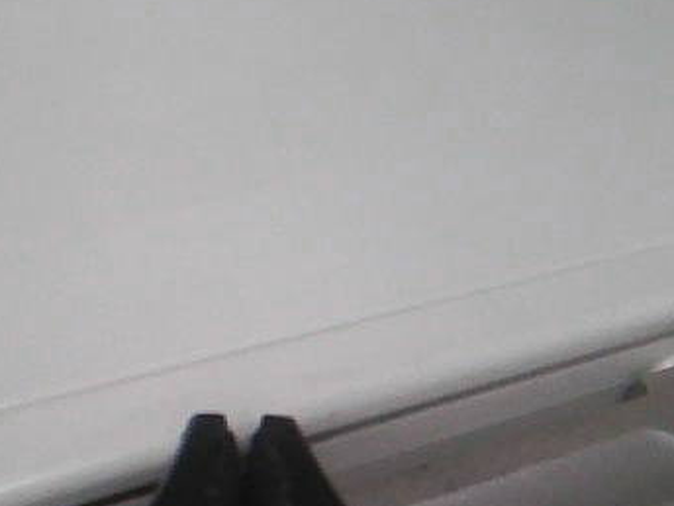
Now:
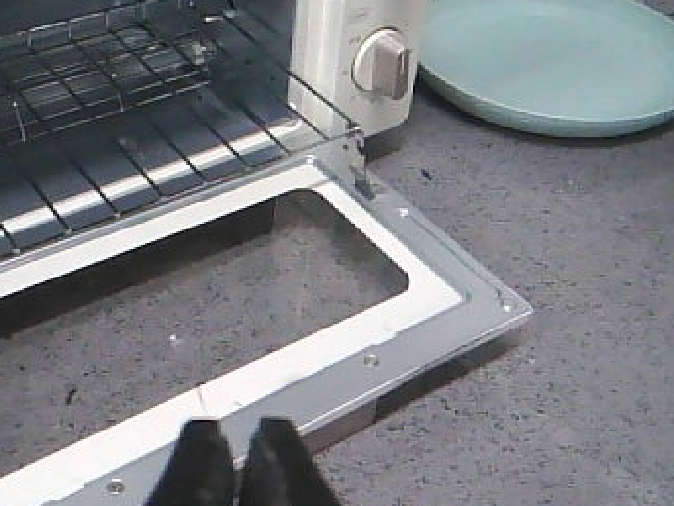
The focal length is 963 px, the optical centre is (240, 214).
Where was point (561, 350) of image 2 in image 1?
out of view
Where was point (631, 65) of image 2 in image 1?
out of view
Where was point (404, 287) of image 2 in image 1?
out of view
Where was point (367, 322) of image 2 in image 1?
out of view
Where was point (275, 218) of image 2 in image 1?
out of view
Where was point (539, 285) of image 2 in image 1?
out of view
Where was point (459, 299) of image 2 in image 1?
out of view
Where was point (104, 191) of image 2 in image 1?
out of view
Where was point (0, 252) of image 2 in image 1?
out of view
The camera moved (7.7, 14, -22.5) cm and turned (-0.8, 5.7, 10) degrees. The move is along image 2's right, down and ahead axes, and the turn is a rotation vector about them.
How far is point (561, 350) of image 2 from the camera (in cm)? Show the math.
Same point in image 1: out of view, so can't triangulate
Depth by eye: about 46.2 cm
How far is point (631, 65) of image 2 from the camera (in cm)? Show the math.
Same point in image 1: out of view, so can't triangulate
Depth by eye: about 67.6 cm
